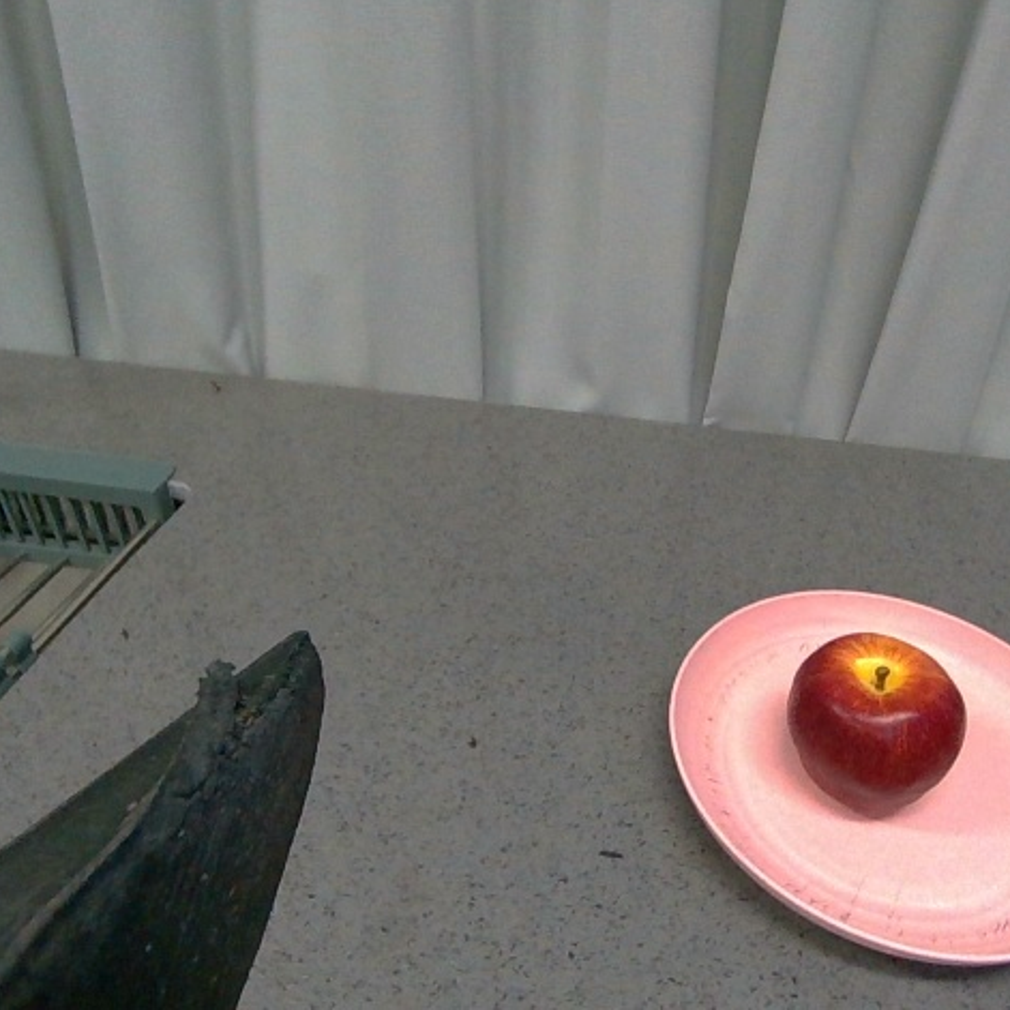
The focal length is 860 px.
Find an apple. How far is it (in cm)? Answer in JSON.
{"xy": [878, 719], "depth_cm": 38.4}
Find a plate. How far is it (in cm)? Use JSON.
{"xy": [745, 762], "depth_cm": 44.2}
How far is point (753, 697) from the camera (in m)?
0.477
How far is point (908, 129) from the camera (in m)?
0.619
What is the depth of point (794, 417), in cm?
75.6
